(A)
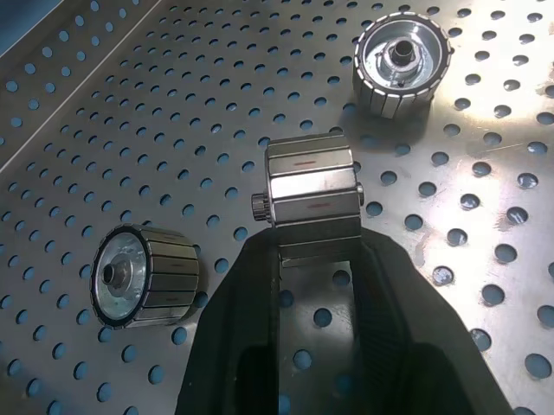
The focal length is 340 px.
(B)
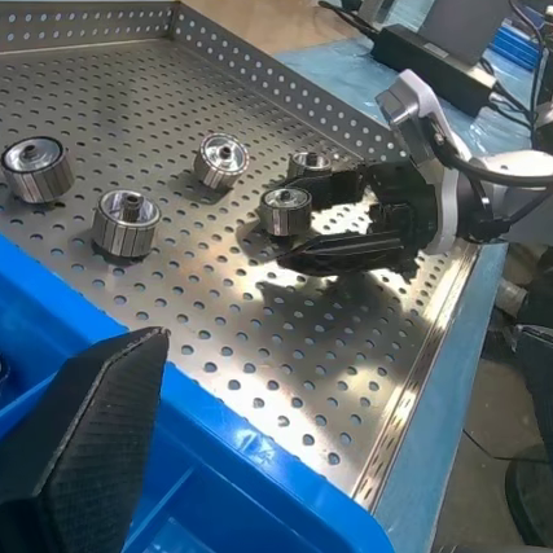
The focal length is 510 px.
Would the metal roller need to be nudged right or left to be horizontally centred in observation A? right
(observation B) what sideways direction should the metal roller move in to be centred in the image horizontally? right
